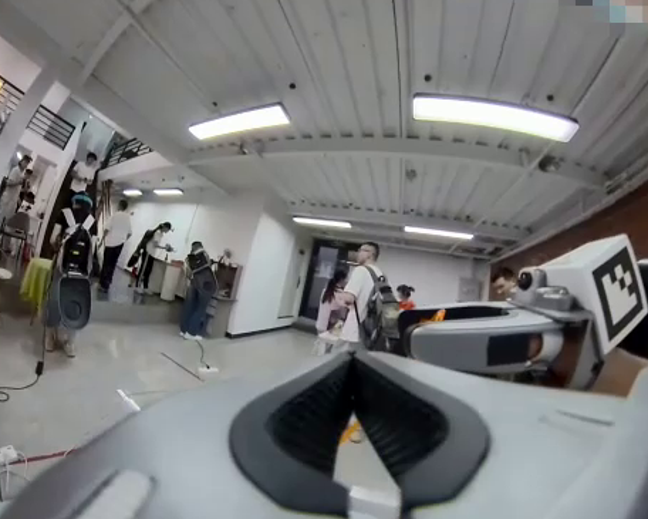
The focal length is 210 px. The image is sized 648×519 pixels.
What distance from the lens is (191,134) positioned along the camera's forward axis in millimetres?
2641

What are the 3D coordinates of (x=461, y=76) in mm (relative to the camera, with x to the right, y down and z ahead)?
(1003, -1391, 1102)

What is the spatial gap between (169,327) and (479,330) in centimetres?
423.7

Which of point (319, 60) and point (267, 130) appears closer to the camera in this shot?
point (319, 60)

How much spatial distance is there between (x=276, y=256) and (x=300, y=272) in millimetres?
873

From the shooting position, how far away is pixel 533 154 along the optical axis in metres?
1.457

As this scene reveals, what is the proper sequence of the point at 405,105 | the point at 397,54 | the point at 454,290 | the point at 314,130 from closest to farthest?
the point at 397,54, the point at 405,105, the point at 314,130, the point at 454,290

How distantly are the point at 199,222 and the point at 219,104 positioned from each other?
297.2 centimetres

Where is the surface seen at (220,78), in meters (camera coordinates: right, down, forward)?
(-1.058, -1.750, 1.631)

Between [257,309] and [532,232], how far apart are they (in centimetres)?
545.5

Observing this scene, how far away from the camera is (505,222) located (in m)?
3.035

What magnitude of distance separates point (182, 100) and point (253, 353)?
358.2 centimetres

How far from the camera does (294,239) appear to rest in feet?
16.312

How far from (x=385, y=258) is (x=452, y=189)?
2357 millimetres

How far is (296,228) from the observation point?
4.977m

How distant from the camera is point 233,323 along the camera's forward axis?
11.848 ft

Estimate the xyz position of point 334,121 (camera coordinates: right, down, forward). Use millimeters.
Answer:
(88, -1446, 2001)

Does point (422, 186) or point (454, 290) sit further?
point (454, 290)

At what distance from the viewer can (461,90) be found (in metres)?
1.221

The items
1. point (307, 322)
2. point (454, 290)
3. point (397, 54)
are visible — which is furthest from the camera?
point (307, 322)

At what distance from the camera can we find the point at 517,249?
3127 mm

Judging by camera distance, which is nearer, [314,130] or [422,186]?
[314,130]

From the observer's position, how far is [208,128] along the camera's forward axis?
1.826m
